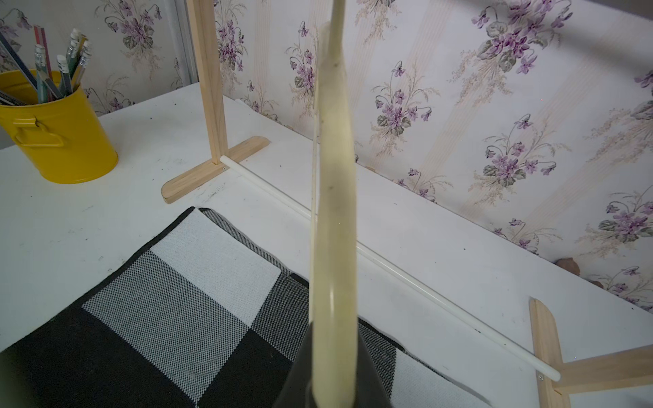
[INFO] distance from camera to the spot at (x=174, y=104): 523 millimeters.
[INFO] depth reading for the spot at (x=251, y=211): 379 millimeters.
[INFO] distance from camera to the spot at (x=186, y=313): 258 millimeters.
[INFO] the spot at (x=240, y=321) to the spot at (x=174, y=104) straight line: 495 millimeters.
